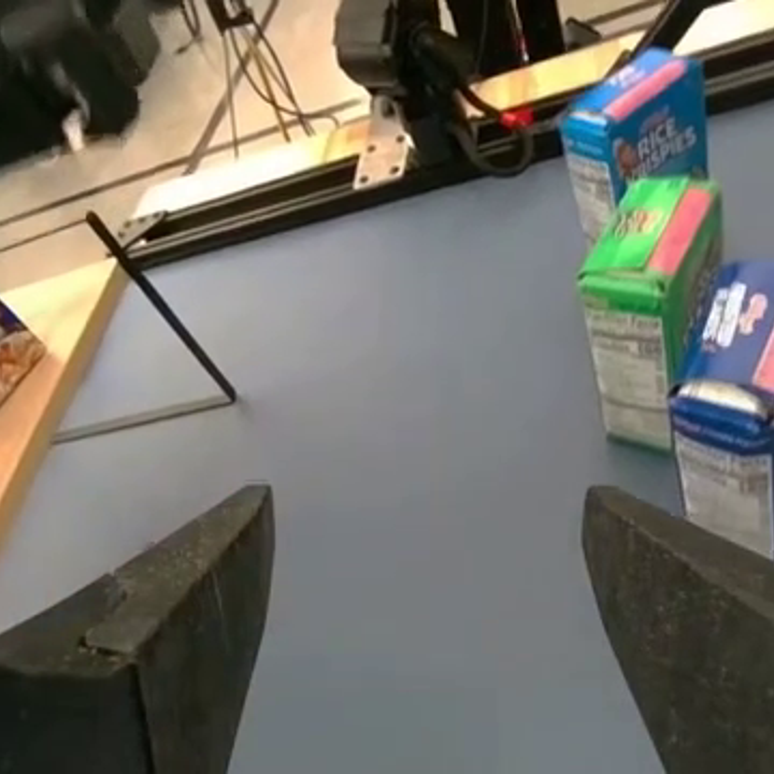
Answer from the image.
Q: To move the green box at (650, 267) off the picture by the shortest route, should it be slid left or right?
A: right
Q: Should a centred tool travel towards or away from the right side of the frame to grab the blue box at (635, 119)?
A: towards
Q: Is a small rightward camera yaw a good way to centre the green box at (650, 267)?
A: yes
